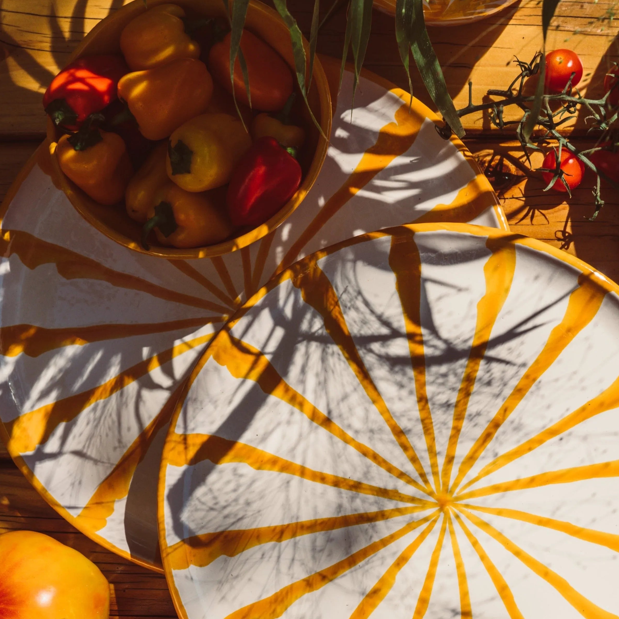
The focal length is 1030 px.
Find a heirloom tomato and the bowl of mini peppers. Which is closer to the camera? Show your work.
Heirloom tomato: at (24, 609), depth ≈ 55.4 cm
Bowl of mini peppers: at (186, 127), depth ≈ 49.2 cm
Compare the depths: 49.2 < 55.4
Answer: bowl of mini peppers
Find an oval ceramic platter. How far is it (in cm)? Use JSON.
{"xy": [439, 504], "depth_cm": 54.9}
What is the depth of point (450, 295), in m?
0.533
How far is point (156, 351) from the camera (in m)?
0.572
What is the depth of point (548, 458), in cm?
54.7
